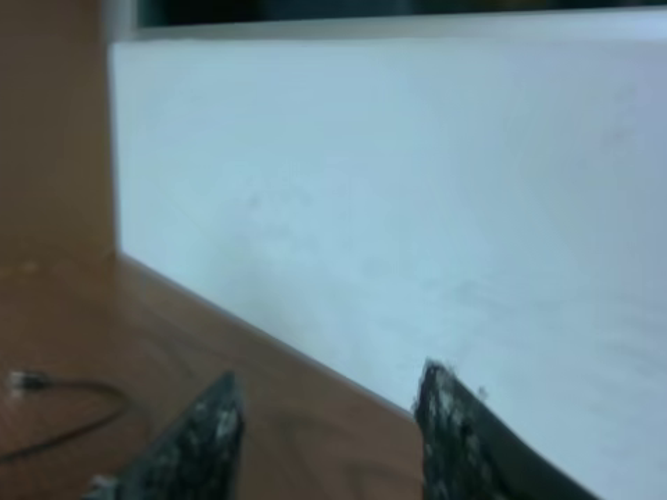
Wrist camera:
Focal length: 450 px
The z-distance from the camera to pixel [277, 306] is 550 mm.
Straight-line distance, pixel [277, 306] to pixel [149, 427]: 197 mm.
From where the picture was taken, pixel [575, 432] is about 360 mm away.
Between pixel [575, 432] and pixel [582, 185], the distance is 194 mm.
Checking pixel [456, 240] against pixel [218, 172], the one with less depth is pixel [456, 240].
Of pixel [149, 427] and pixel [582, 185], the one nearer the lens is pixel [582, 185].
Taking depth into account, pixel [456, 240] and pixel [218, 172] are 322 mm apart.
